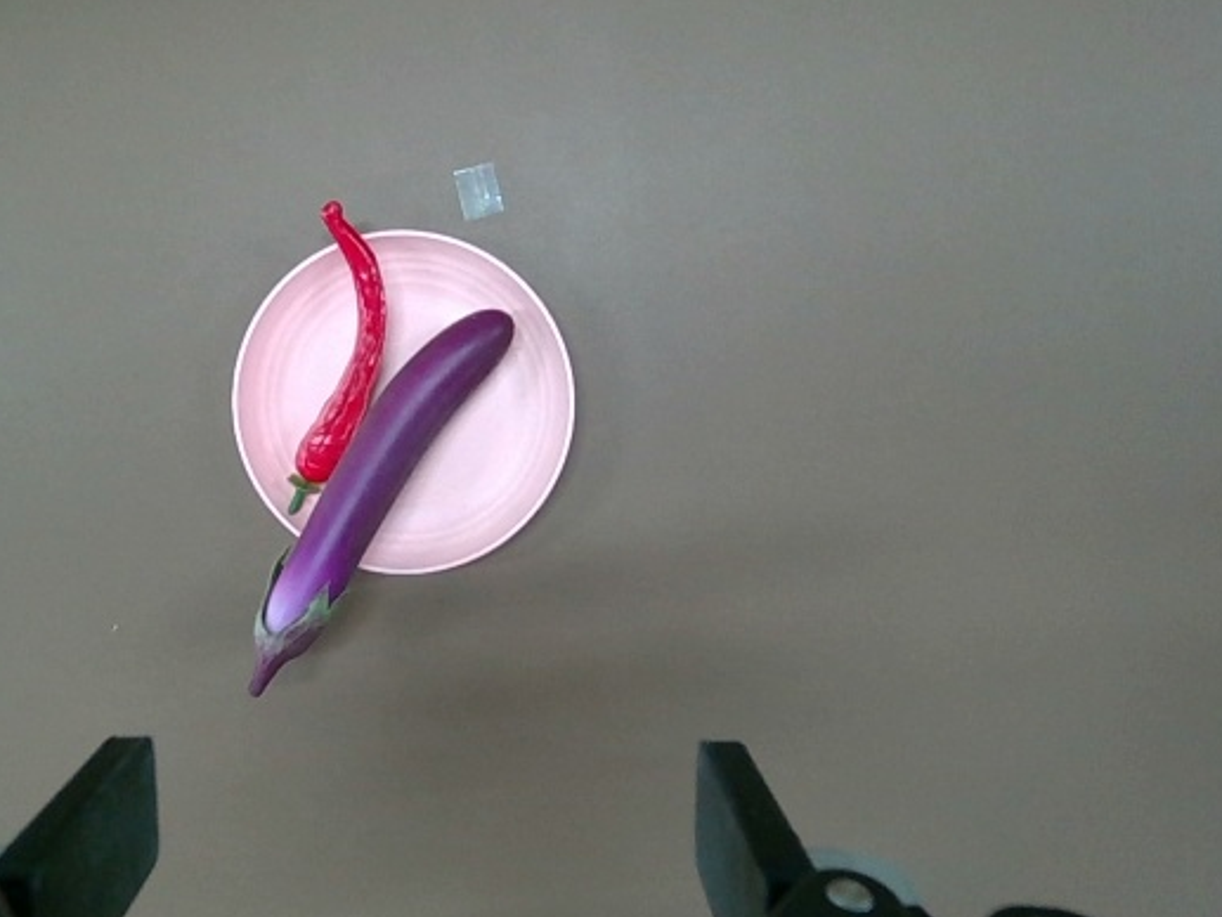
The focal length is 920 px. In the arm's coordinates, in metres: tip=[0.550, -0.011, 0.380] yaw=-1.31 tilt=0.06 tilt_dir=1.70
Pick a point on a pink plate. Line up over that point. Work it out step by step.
Pink plate: at (483, 480)
Spot straight below the gripper: (508, 470)
Error right in the image ≈ -0.015 m
Error up in the image ≈ -0.006 m
Image right, in the arm's axes = (cos(yaw), sin(yaw)) = (cos(-1.31), sin(-1.31)) = (0.258, -0.966)
Image up, in the arm's axes = (-sin(yaw), cos(yaw)) = (0.966, 0.258)
Move = error right · image right + error up · image up = -0.015 · (0.258, -0.966) + (-0.006) · (0.966, 0.258) = (-0.010, 0.013) m
New position = tip + move = (0.550, -0.011) + (-0.010, 0.013) = (0.540, 0.002) m
Length of the move = √((-0.010)² + 0.013²) = 0.016 m
Lined up to begin with (within 0.02 m)? 0.016 < 0.02, so yes
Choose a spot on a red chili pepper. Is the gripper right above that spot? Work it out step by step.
Red chili pepper: at (320, 452)
Spot straight below the gripper: (508, 470)
Error right in the image ≈ -0.107 m
Error up in the image ≈ 0.013 m
Image right, in the arm's axes = (cos(yaw), sin(yaw)) = (cos(-1.31), sin(-1.31)) = (0.258, -0.966)
Image up, in the arm's axes = (-sin(yaw), cos(yaw)) = (0.966, 0.258)
Move = error right · image right + error up · image up = -0.107 · (0.258, -0.966) + 0.013 · (0.966, 0.258) = (-0.015, 0.107) m
New position = tip + move = (0.550, -0.011) + (-0.015, 0.107) = (0.535, 0.096) m
Length of the move = √((-0.015)² + 0.107²) = 0.108 m
Lined up (within 0.02 m)? 0.108 ≥ 0.02, so no
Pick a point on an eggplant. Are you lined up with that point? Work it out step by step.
Eggplant: at (450, 367)
Spot straight below the gripper: (508, 470)
Error right in the image ≈ -0.030 m
Error up in the image ≈ 0.061 m
Image right, in the arm's axes = (cos(yaw), sin(yaw)) = (cos(-1.31), sin(-1.31)) = (0.258, -0.966)
Image up, in the arm's axes = (-sin(yaw), cos(yaw)) = (0.966, 0.258)
Move = error right · image right + error up · image up = -0.030 · (0.258, -0.966) + 0.061 · (0.966, 0.258) = (0.051, 0.045) m
New position = tip + move = (0.550, -0.011) + (0.051, 0.045) = (0.601, 0.034) m
Length of the move = √(0.051² + 0.045²) = 0.068 m
Lined up (within 0.02 m)? 0.068 ≥ 0.02, so no
